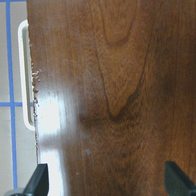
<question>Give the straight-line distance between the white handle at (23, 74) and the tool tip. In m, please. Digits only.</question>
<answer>0.193</answer>
